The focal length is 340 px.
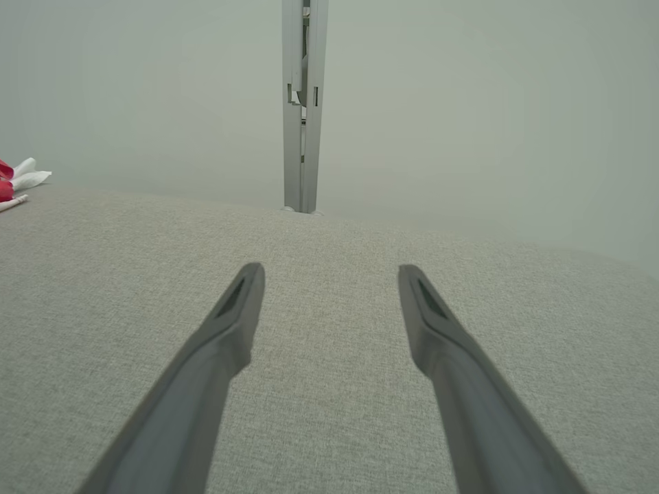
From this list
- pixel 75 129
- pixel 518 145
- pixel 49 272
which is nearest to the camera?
pixel 49 272

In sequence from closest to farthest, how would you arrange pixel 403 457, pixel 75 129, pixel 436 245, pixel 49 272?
pixel 403 457
pixel 49 272
pixel 436 245
pixel 75 129

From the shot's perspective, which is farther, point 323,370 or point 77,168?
point 77,168

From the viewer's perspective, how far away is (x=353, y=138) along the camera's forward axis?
69.6cm

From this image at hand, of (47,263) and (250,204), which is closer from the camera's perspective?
(47,263)

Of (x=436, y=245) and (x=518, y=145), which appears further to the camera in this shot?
(x=518, y=145)

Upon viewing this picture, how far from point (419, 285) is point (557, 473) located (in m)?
0.052

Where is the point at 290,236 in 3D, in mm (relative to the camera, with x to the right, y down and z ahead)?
(-45, -13, 401)

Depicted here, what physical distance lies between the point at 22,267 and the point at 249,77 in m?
0.518

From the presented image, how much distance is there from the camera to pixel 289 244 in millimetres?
380

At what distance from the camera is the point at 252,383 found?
0.224 m

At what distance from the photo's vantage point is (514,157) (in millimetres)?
677

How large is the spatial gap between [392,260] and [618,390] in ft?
0.683

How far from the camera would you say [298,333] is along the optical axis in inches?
10.39

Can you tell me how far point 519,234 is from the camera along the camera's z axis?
2.463ft

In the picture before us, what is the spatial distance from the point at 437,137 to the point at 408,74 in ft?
0.433

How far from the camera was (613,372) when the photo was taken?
10.25 inches

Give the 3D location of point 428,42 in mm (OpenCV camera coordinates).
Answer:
(176, -363, 600)

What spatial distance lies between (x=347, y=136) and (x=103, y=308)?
55.3 centimetres

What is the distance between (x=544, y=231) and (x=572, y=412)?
61.4cm

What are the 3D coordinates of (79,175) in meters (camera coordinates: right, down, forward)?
(-0.622, -0.179, 0.814)

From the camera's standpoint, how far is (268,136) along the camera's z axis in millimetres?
715

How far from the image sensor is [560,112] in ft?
2.063
